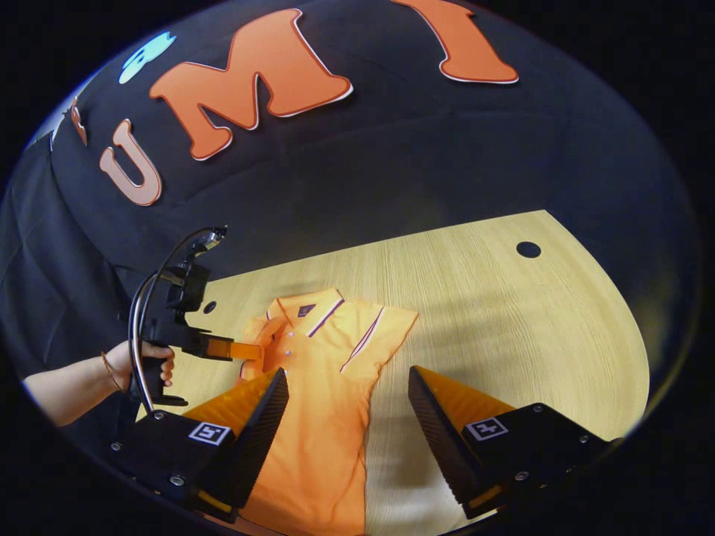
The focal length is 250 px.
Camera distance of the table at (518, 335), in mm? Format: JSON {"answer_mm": 279}
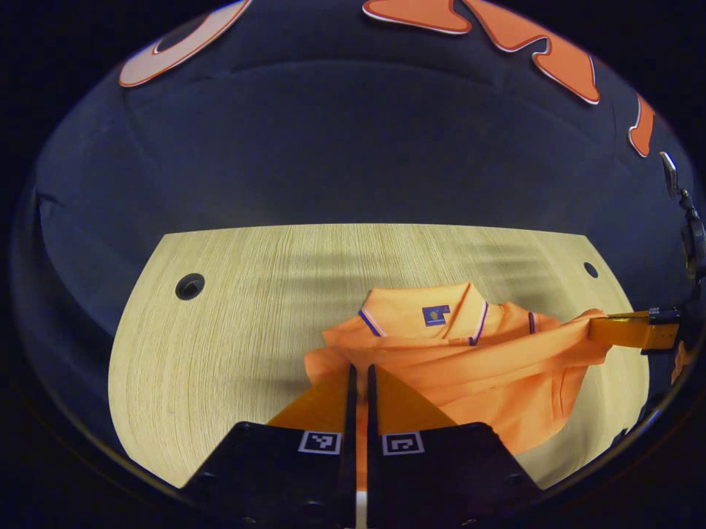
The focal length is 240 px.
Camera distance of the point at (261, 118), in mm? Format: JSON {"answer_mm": 228}
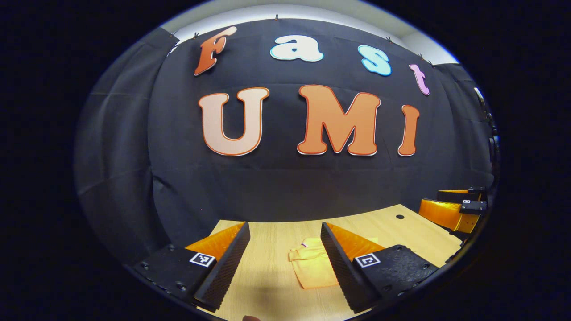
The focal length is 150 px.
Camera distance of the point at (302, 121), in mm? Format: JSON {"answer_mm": 536}
